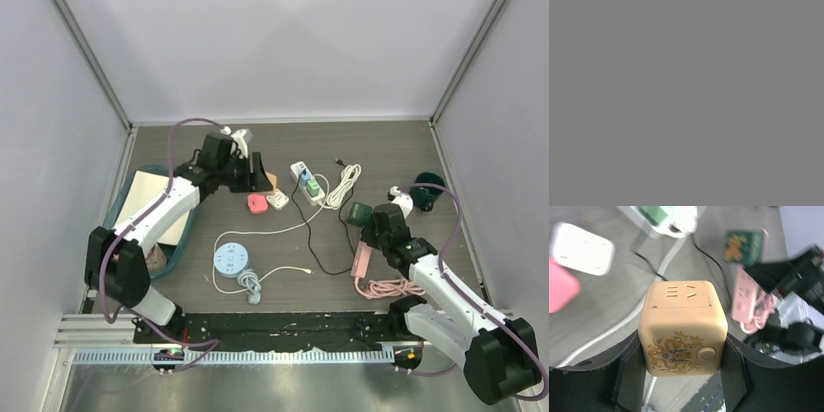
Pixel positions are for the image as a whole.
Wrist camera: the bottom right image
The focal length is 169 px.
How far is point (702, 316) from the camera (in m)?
0.104
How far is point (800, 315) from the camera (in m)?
0.701
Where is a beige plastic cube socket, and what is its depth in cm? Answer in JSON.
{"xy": [682, 328], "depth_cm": 10.2}
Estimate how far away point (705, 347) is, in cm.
11.1
